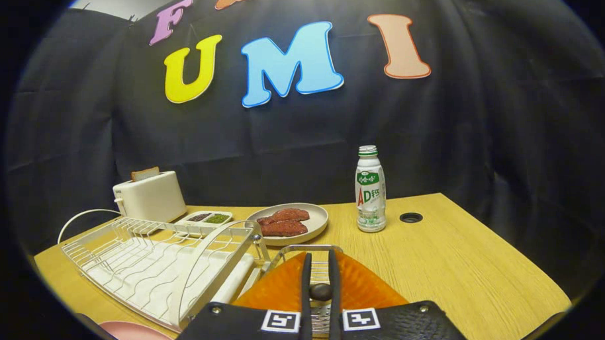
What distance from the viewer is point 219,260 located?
341mm

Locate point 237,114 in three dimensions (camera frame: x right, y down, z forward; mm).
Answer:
(-215, -207, 674)

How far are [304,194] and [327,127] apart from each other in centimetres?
24.6

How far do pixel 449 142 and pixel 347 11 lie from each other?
60.7 cm

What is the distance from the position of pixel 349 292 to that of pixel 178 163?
834 mm

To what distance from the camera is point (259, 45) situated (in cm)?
61.6

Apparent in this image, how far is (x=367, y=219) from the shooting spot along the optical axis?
1.354 ft

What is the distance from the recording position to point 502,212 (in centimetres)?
48.4

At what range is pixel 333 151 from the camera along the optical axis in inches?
24.53

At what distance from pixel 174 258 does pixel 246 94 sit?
0.576 m

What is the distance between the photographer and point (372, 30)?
52.4cm

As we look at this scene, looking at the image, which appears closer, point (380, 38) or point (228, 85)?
point (380, 38)

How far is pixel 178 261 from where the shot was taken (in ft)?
1.089

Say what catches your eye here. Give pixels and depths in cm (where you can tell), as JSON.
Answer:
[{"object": "small wire basket", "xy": [315, 247]}, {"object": "dish rack", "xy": [156, 258], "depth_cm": 33.1}, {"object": "beige plate", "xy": [318, 218]}, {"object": "white bottle", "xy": [371, 189], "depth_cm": 39.6}, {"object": "spoon", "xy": [321, 291]}, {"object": "small two-part dish", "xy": [207, 218], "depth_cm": 57.1}]

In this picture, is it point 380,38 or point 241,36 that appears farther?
point 241,36

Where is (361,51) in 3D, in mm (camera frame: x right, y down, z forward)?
(168, -409, 544)

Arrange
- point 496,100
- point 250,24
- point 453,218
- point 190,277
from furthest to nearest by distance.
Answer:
point 250,24 → point 496,100 → point 453,218 → point 190,277

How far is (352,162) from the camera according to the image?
617 mm
